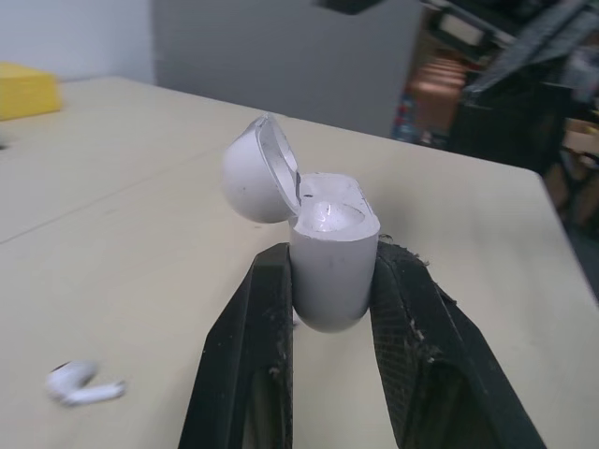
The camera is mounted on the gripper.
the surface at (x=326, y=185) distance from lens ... 9.5 centimetres.
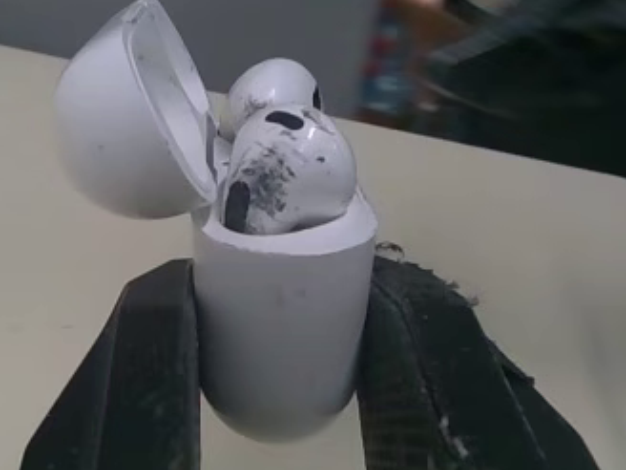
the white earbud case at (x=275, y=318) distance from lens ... 7.6 centimetres.
